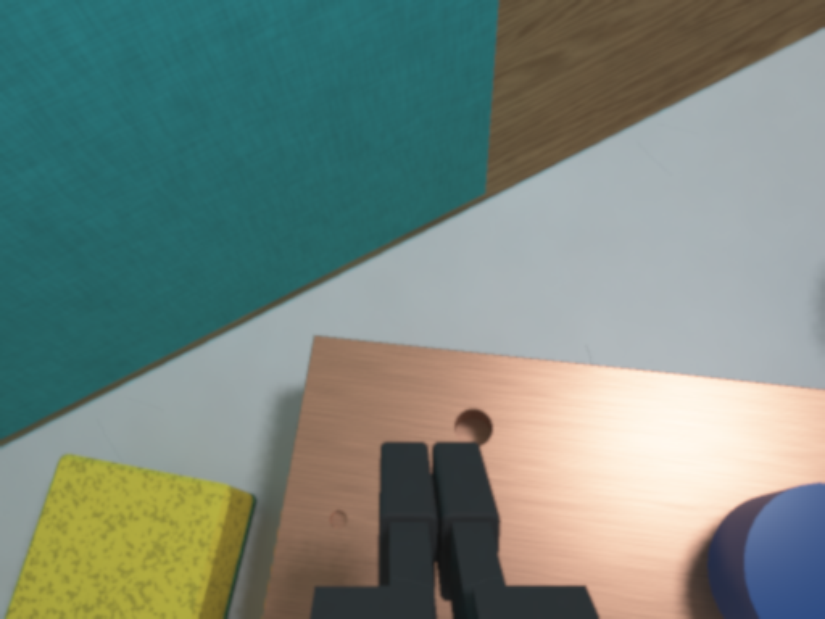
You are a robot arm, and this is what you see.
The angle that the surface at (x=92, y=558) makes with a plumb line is 90°.
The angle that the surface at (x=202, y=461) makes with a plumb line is 90°.
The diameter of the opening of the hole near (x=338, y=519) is 0.6 centimeters.
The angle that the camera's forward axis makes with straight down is 20°.
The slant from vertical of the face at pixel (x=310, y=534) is 90°.
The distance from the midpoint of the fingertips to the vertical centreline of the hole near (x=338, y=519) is 3.3 centimeters.
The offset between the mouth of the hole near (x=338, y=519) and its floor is 0.3 centimeters.
